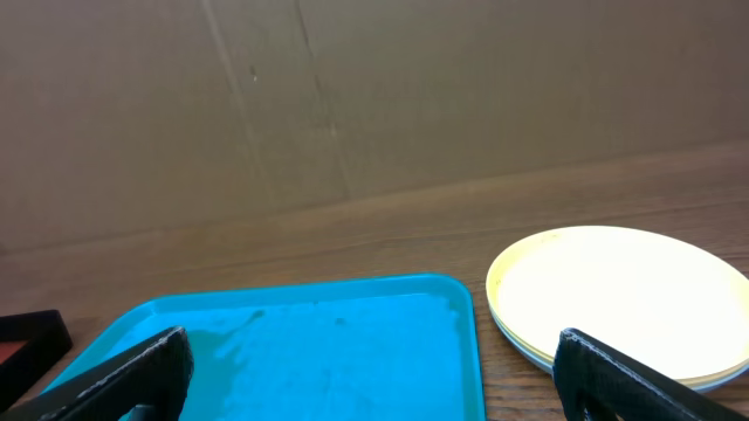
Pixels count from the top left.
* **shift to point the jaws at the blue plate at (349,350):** Left 0.021 m; down 0.185 m.
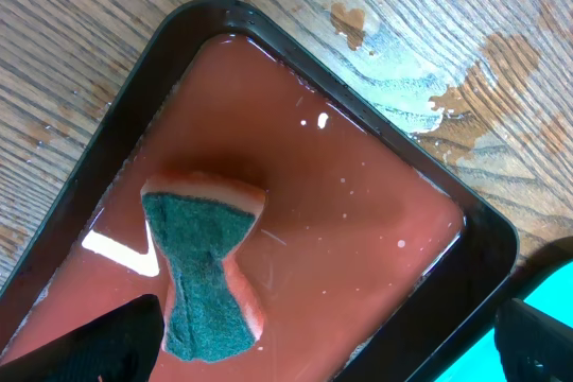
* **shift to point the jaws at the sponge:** Left 0.054 m; up 0.000 m.
